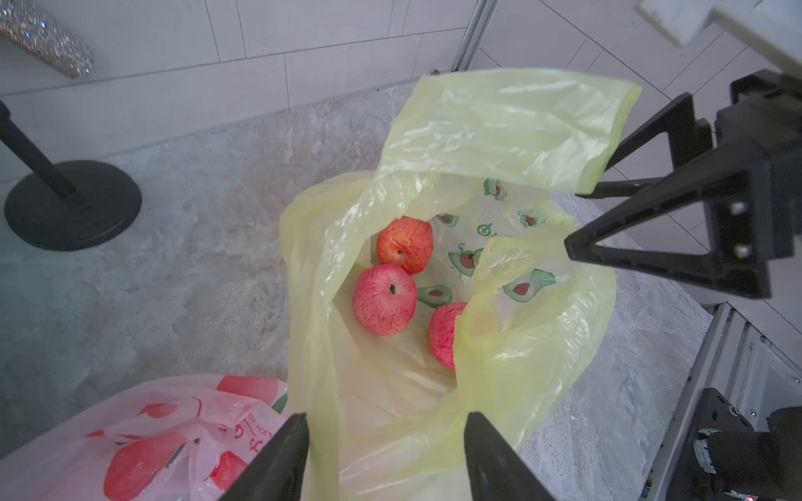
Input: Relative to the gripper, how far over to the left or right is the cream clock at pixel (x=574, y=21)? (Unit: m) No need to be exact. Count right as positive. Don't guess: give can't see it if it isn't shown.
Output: can't see it
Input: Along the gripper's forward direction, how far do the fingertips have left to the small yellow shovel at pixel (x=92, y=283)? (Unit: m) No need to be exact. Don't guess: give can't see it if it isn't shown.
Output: can't see it
